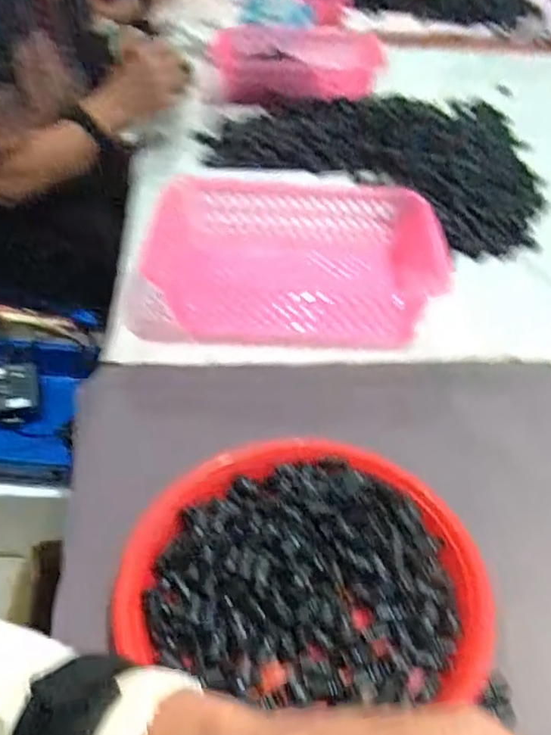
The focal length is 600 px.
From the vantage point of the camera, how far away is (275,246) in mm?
781

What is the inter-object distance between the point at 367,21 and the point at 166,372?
1286 millimetres

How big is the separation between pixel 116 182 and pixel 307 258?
1.210 feet

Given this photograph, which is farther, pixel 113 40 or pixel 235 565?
pixel 113 40

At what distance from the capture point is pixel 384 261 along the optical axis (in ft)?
2.515

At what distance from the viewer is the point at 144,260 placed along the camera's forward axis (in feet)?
2.442

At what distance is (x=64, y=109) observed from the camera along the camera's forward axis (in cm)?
90.9

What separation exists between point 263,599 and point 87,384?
309 millimetres

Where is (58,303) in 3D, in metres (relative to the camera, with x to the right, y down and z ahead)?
(-0.407, -0.116, 1.175)

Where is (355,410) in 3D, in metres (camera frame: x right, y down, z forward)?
(0.079, 0.044, 0.585)

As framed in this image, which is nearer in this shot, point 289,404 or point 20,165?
point 289,404

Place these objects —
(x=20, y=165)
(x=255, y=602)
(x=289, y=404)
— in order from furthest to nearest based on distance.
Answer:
(x=20, y=165), (x=289, y=404), (x=255, y=602)

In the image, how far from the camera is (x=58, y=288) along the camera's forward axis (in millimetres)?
1137

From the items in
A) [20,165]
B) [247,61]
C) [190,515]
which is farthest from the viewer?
[247,61]

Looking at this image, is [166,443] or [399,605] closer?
[399,605]

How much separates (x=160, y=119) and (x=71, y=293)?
0.345 meters

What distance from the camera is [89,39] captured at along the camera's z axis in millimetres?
1013

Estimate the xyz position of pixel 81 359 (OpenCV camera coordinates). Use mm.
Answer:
(-317, -10, 1012)

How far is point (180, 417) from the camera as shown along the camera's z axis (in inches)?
22.69

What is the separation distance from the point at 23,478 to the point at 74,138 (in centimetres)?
49.4

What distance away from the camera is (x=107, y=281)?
3.632 ft

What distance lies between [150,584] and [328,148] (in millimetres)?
766

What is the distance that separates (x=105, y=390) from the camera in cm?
59.8
